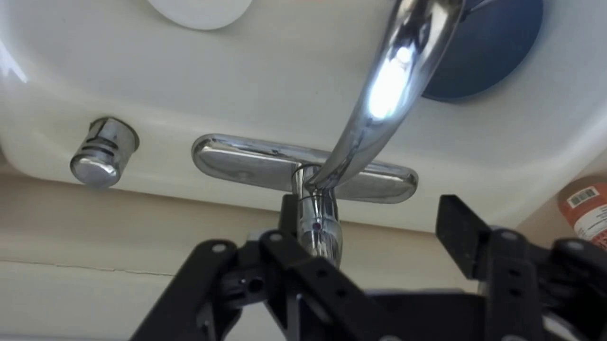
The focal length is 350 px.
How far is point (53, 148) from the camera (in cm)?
34.7
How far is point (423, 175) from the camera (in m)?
0.397
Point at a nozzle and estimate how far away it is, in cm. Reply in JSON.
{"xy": [386, 97], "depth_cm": 16.2}
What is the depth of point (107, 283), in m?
0.356
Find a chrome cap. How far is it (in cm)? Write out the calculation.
Location: (105, 151)
Opposite edges: (86, 184), (122, 121)
Size in the image = sqrt((122 - 86)^2 + (184 - 121)^2) = 73 px
Real size ≈ 6.6 cm
Distance = focal length * real size / size in the image = 350 * 6.6 / 73 = 31.6 cm
